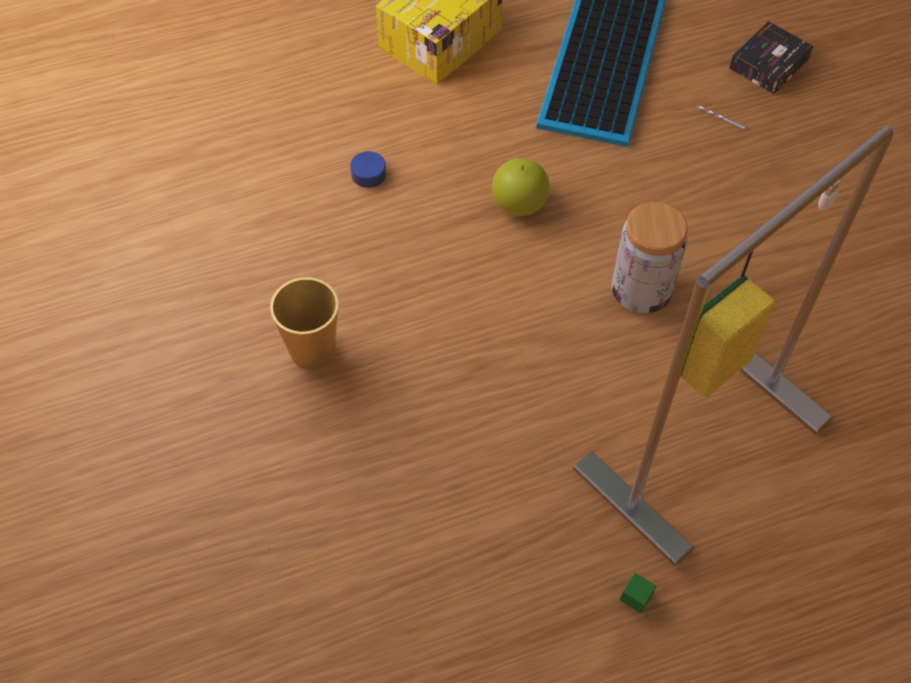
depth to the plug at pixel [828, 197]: 1.06m
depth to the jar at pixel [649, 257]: 1.40m
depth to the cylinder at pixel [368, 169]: 1.59m
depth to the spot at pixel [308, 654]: 1.26m
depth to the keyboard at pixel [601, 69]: 1.69m
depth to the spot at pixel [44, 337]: 1.47m
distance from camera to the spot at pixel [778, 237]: 1.56m
